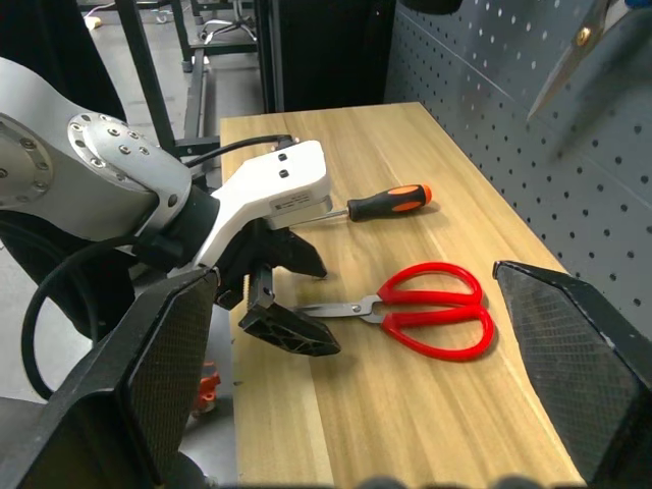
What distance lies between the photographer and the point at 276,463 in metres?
0.238

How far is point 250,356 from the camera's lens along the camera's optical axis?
0.290 meters

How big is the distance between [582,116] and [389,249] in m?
0.185

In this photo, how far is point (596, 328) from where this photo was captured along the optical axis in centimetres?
6.8

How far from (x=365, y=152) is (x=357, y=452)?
358mm

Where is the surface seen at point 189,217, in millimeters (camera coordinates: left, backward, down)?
(74, -230, -15)

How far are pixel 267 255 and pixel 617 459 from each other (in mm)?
211

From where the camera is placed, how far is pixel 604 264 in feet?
1.021

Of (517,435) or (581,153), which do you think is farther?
(581,153)

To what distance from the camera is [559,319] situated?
3.03 inches

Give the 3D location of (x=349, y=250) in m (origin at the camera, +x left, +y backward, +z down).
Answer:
(-0.027, -0.368, 0.005)

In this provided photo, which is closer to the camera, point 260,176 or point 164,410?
point 164,410

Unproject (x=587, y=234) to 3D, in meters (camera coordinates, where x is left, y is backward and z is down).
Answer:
(-0.218, -0.324, -0.008)

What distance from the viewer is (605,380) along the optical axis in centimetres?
6.5

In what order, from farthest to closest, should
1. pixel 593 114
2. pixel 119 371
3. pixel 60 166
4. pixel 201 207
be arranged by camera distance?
pixel 593 114 → pixel 201 207 → pixel 60 166 → pixel 119 371

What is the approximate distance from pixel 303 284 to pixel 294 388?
90mm

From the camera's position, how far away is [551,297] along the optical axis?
0.080 meters

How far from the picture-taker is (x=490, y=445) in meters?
0.242

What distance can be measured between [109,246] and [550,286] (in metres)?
0.213

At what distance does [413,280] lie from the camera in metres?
0.340

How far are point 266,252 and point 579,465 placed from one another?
0.203 m

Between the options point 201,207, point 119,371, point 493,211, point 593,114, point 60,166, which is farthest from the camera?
point 493,211

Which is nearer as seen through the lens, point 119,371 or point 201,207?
point 119,371
